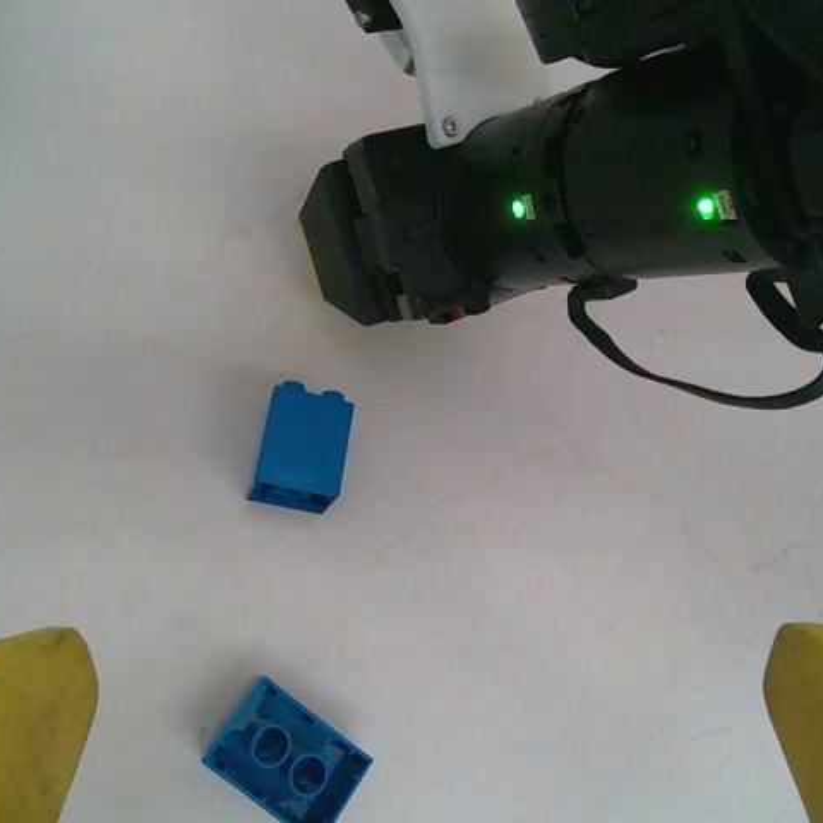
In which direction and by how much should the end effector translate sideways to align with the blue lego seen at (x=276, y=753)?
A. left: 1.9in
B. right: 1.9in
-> A
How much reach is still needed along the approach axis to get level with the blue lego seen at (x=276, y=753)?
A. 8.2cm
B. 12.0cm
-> A
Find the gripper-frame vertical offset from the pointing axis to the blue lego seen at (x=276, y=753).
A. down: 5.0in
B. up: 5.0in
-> A
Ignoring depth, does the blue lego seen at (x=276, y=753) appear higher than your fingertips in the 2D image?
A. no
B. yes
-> A
